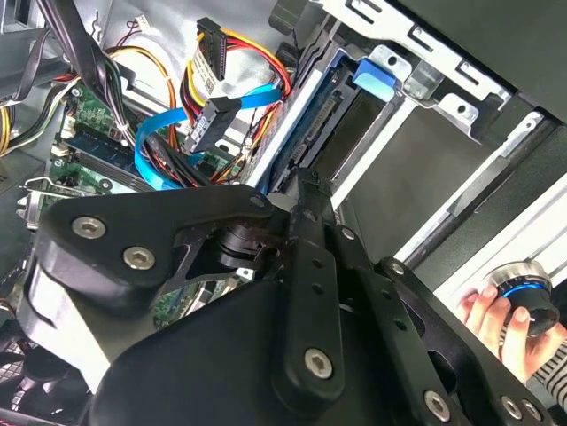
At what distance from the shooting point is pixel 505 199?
14.5 centimetres

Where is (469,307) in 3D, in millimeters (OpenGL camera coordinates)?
(213, -109, -397)

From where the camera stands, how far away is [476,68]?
12.4 centimetres

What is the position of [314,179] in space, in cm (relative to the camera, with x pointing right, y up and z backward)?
(1.4, 1.4, -15.3)

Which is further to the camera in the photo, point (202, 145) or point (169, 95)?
point (169, 95)

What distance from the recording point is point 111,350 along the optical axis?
61 mm

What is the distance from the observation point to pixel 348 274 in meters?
0.105

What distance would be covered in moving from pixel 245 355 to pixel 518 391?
7.0 centimetres

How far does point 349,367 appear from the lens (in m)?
0.074

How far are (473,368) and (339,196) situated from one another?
9.6 cm

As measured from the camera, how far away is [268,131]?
210 mm

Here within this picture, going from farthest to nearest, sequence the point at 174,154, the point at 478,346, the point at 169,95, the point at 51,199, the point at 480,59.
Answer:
the point at 51,199 → the point at 169,95 → the point at 174,154 → the point at 480,59 → the point at 478,346

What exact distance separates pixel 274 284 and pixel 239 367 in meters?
0.027

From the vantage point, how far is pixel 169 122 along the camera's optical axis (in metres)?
0.186

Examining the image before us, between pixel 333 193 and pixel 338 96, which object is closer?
pixel 338 96

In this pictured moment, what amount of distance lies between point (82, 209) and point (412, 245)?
5.56 inches

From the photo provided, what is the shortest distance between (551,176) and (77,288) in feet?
0.544

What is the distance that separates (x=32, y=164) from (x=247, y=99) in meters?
0.241

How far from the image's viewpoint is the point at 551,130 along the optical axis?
0.433 ft

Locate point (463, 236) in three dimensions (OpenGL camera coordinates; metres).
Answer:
(0.081, -0.011, -0.156)

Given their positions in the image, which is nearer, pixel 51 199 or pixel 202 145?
pixel 202 145

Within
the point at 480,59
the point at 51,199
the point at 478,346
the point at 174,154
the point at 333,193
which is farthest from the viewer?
the point at 51,199

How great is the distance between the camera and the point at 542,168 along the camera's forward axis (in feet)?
0.451
